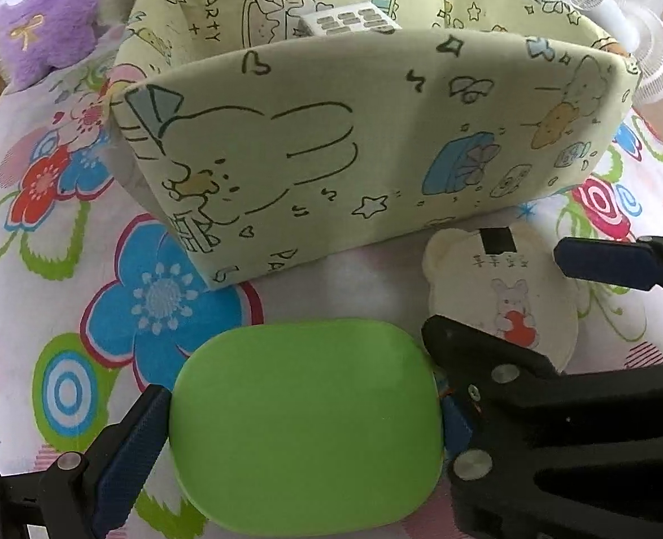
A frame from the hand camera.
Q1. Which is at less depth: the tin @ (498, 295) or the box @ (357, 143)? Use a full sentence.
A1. Of the tin @ (498, 295) and the box @ (357, 143), the camera is closer to the box.

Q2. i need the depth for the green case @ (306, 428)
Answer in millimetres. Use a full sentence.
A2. Seen from the camera, the green case @ (306, 428) lies at a depth of 95 mm.

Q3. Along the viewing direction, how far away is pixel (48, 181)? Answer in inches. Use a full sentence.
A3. The camera is separated from pixel (48, 181) by 6.7 in.

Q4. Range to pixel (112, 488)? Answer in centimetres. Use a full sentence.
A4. Pixel (112, 488) is at a depth of 5.7 cm.

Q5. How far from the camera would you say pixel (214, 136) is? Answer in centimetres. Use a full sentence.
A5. From where the picture was taken, pixel (214, 136) is about 7.0 cm away.

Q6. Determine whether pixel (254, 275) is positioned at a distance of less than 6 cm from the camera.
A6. No

